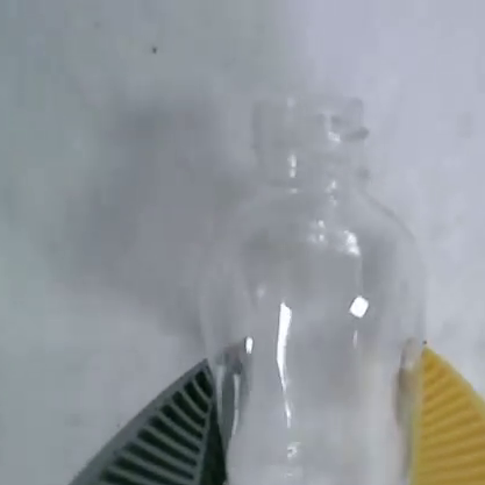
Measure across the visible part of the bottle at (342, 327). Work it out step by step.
Physical size ≈ 5.8 cm
Endpoints: (202, 327), (422, 327)
Size in the image = 422 − 202 = 220 px
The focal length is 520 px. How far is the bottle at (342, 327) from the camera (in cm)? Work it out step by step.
Distance = focal length × physical size ÷ size in the image = 520 × 5.8 ÷ 220 = 13.7 cm
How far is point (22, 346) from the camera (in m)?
0.13
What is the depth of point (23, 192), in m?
0.12
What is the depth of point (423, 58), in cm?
12.5
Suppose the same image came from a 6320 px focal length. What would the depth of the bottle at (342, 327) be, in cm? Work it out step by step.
Distance = focal length × physical size ÷ size in the image = 6320 × 5.8 ÷ 220 = 166.6 cm
